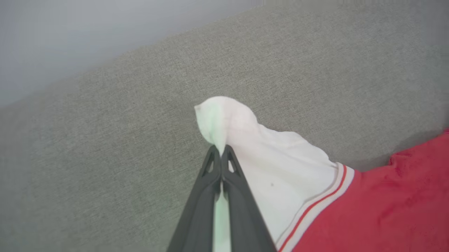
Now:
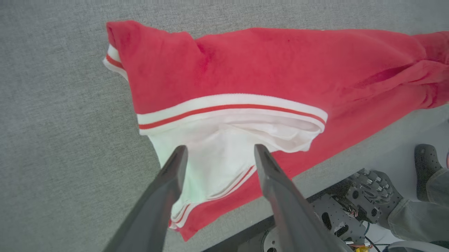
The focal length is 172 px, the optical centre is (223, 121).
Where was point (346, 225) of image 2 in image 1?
out of view
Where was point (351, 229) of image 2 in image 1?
out of view
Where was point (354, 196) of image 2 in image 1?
out of view
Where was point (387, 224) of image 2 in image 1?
out of view
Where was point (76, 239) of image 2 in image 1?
out of view
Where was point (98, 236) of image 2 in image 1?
out of view
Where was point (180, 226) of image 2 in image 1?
out of view
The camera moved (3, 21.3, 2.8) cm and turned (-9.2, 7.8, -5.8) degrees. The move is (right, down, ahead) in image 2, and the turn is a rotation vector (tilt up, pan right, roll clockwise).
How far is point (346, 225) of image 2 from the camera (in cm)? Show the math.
In image 1: out of view, so can't triangulate
Estimated depth: about 49.6 cm
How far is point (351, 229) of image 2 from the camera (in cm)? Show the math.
In image 1: out of view, so can't triangulate
Estimated depth: about 49.5 cm
